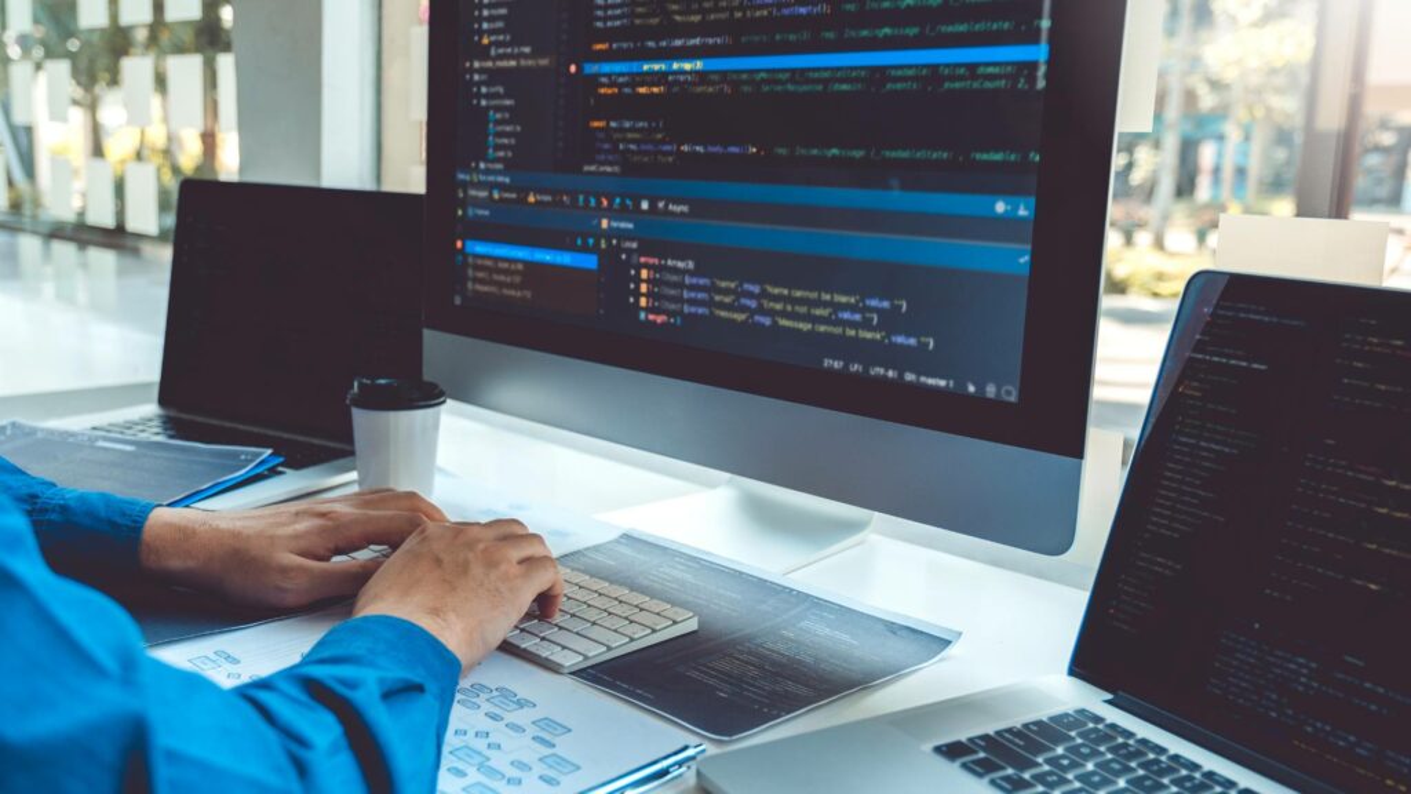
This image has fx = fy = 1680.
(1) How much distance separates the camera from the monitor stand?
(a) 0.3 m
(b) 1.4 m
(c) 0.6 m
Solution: (b) 1.4 m
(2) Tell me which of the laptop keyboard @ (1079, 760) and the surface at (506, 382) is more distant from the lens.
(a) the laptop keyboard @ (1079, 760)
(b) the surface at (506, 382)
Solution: (b) the surface at (506, 382)
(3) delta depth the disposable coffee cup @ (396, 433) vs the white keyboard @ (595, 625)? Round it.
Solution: 0.2 m.
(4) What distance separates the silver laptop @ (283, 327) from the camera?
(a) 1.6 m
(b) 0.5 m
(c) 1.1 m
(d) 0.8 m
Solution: (a) 1.6 m
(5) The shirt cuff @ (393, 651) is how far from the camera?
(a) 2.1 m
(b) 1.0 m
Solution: (b) 1.0 m
